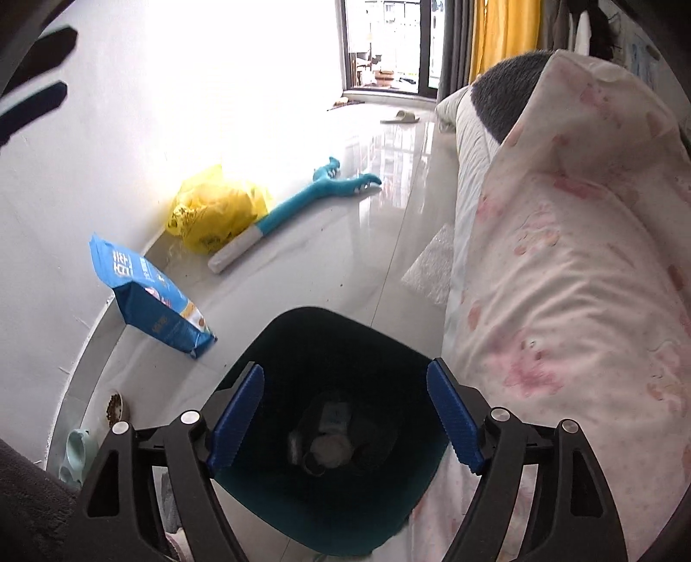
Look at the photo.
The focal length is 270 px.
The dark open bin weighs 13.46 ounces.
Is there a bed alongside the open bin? Yes, there is.
What is the distance between the camera and the crumpled yellow plastic bag at (x=215, y=208)? Measure in millimetres. 669 mm.
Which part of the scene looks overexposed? The far end, by the glass door.
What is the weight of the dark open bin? 13.46 ounces
In this picture, how far from the camera is the blue snack bag at (x=151, y=293)? Measure in millimetres. 398 mm.
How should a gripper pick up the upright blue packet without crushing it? Pinch its top edge gently.
